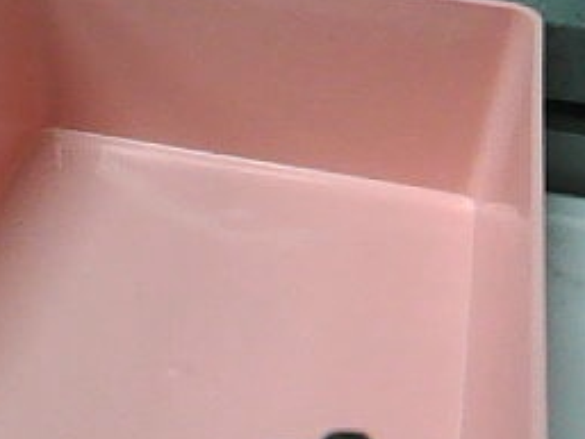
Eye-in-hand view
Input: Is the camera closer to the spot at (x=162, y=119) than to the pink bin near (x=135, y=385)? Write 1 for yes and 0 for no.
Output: 0
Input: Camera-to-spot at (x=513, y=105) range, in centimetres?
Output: 47.3 cm
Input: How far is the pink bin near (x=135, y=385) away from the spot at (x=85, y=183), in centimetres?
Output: 13.3 cm
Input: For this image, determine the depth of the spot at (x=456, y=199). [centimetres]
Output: 53.3 cm
